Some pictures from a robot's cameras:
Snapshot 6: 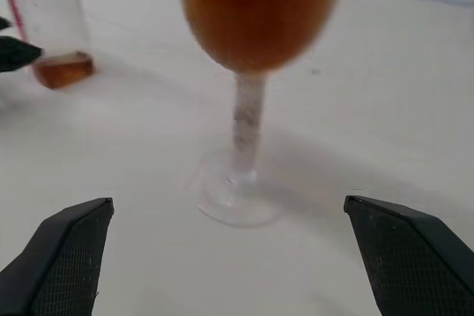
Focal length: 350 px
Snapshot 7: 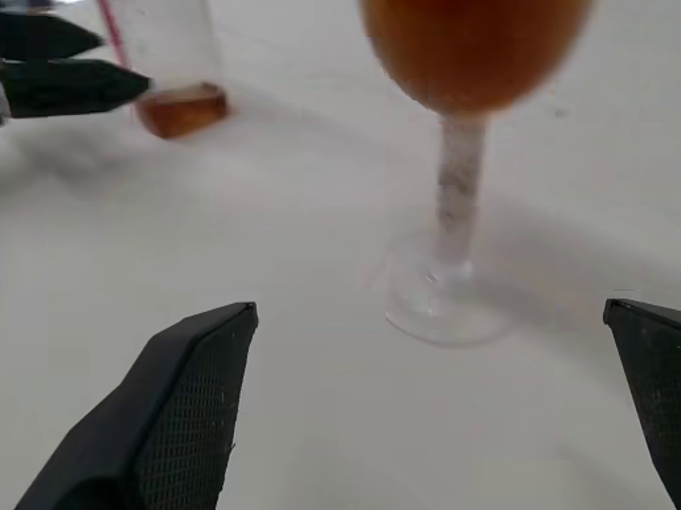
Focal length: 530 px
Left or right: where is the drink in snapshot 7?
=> Left.
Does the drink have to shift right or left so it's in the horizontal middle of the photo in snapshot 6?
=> Right.
